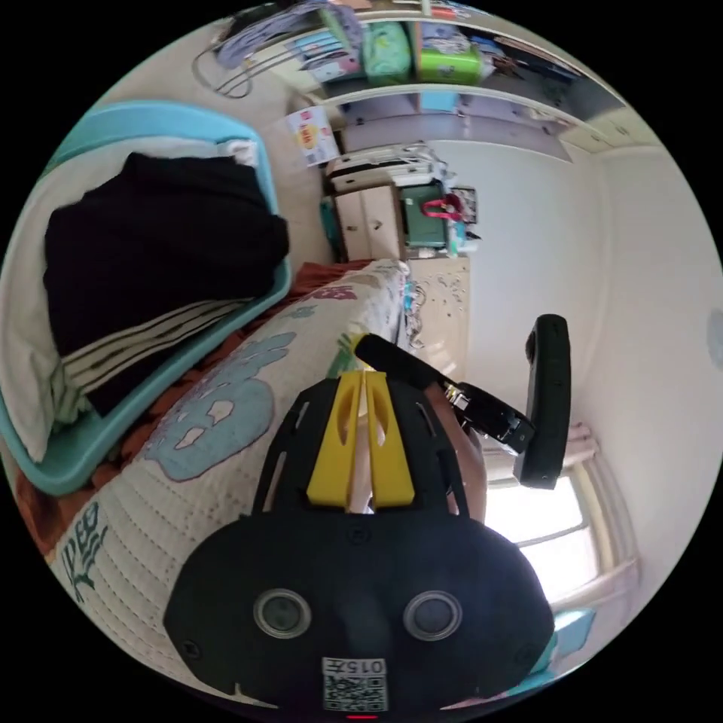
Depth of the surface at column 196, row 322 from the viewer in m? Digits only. 0.31
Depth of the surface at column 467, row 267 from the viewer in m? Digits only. 2.44
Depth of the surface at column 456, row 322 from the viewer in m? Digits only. 2.85
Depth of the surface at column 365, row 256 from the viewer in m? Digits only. 1.91
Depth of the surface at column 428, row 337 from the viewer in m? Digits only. 2.95
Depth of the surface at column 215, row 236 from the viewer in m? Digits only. 0.26
